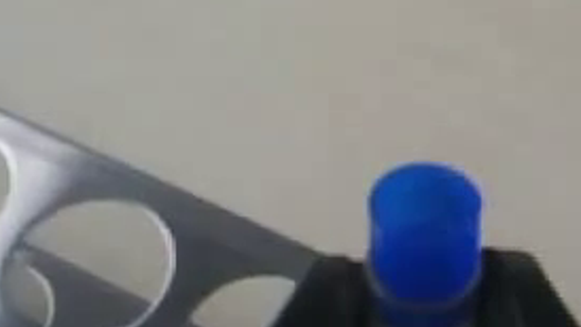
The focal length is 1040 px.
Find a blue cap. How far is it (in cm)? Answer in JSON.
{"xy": [423, 204], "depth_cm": 10.4}
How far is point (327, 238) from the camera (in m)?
0.240
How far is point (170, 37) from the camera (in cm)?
27.6
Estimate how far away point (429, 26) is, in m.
0.286
